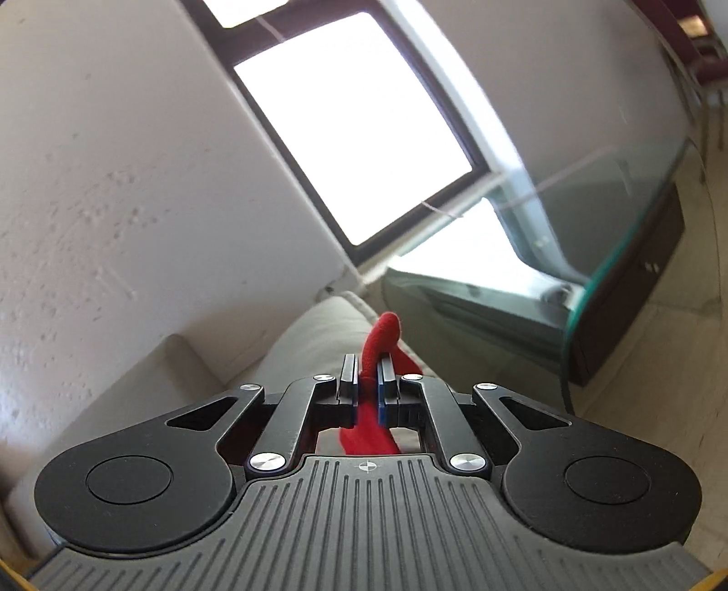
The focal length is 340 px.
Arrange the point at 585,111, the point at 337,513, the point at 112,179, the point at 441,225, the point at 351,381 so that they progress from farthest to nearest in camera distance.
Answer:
the point at 585,111, the point at 441,225, the point at 112,179, the point at 351,381, the point at 337,513

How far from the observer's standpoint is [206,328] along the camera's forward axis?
593mm

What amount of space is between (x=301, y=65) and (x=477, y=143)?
0.510 m

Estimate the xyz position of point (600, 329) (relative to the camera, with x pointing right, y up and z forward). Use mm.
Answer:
(273, -49, 336)

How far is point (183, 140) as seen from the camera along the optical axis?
53.3cm

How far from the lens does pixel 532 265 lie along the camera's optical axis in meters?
0.375

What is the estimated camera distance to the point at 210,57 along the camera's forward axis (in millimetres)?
523

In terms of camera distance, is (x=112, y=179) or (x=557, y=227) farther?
(x=112, y=179)

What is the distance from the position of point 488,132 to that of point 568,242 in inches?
22.74

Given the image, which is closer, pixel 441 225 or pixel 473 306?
pixel 473 306

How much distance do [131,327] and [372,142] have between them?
0.677m

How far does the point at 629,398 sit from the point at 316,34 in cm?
109.8

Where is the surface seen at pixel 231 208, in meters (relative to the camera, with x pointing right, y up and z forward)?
(-0.262, 0.148, 0.583)

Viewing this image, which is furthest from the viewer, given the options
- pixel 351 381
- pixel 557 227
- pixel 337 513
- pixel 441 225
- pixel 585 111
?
pixel 585 111

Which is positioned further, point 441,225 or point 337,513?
point 441,225

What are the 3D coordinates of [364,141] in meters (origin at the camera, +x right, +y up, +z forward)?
(-0.018, 0.352, 0.757)

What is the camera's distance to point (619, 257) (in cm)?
26.2

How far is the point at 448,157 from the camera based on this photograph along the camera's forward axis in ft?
2.751

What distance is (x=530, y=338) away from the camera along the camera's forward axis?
1.023 feet

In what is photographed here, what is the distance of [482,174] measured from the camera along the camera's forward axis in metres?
0.861

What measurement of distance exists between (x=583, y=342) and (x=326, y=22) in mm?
874

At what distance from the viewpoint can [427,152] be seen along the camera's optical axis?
81.6cm

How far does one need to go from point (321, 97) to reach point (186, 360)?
0.638m
